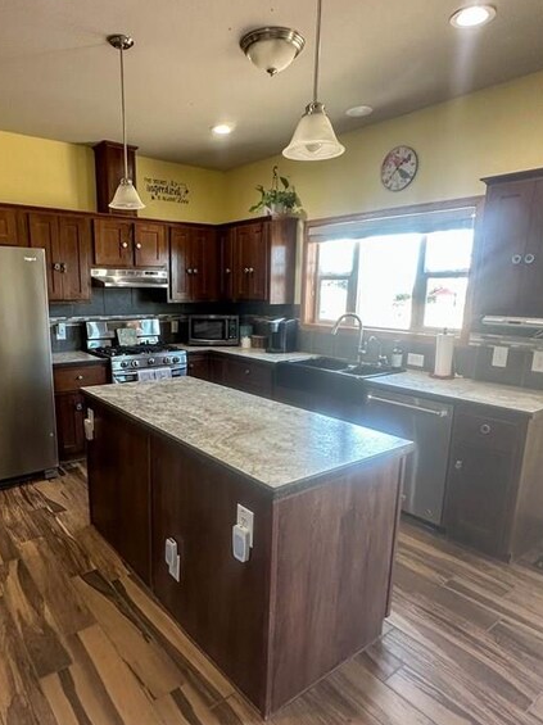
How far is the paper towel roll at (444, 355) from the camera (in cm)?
318.8
